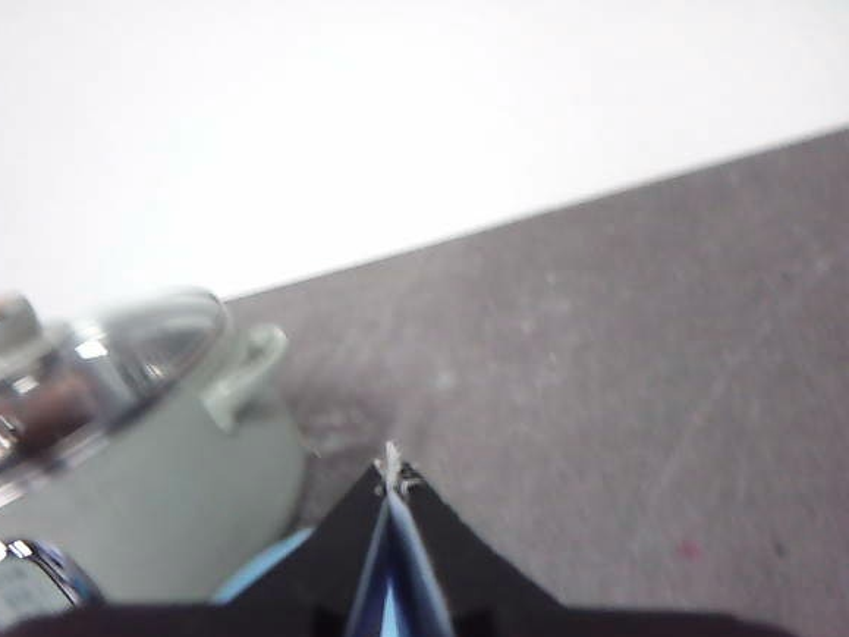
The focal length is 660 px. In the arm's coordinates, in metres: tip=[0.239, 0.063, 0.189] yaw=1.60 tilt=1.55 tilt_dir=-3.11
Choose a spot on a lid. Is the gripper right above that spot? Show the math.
Lid: pixel (9, 439)
Spot straight below the gripper: below the picture
Gap right in the picture ~ -0.290 m
Gap up in the picture ~ 0.280 m
Picture right, in the arm's axes = (cos(yaw), sin(yaw)) = (cos(1.60), sin(1.60)) = (-0.029, 1.000)
Picture up, in the arm's axes = (-sin(yaw), cos(yaw)) = (-1.000, -0.029)
Move = gap right * picture right + gap up * picture up = -0.290 * (-0.029, 1.000) + 0.280 * (-1.000, -0.029) = (-0.272, -0.298) m
Target = tip + move = (0.239, 0.063) + (-0.272, -0.298) = (-0.033, -0.235) m
Distance to move = sqrt((-0.272)**2 + (-0.298)**2) = 0.403 m
Lined up (within 0.02 m)? 0.403 >= 0.02, so no
